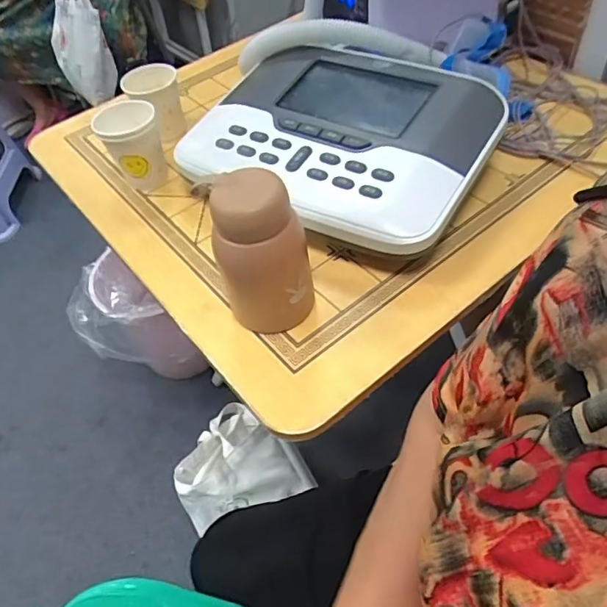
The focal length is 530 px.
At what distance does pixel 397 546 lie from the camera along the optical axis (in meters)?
0.377

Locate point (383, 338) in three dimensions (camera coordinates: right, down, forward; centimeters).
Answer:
(6.9, 3.0, 45.2)

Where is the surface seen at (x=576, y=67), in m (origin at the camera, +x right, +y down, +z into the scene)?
(0.343, -0.296, 0.660)

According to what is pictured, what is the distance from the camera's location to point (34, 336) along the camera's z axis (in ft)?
4.809

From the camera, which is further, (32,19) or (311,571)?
(32,19)

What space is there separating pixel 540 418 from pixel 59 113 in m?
2.013

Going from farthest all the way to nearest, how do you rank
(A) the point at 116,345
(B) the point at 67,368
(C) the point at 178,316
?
(B) the point at 67,368 → (A) the point at 116,345 → (C) the point at 178,316

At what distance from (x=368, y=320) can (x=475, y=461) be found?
0.677 ft

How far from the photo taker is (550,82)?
2.072ft

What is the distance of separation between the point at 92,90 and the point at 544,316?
1.670 metres

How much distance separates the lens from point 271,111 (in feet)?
1.834

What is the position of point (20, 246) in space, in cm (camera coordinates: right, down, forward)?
(-90.8, -18.2, 168.4)

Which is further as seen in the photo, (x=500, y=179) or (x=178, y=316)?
(x=500, y=179)

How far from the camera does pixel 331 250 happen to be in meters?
0.523

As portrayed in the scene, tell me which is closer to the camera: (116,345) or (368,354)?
(368,354)

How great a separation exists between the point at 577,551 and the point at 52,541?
113.6cm

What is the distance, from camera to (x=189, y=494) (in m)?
0.852

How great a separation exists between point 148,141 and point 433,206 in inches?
12.53

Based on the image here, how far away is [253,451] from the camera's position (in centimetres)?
90.1

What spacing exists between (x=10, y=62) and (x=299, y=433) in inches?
66.28

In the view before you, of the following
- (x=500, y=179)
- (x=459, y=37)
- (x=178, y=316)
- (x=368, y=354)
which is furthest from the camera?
(x=459, y=37)

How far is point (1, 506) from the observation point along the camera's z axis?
44.67 inches

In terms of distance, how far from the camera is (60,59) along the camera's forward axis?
60.32 inches
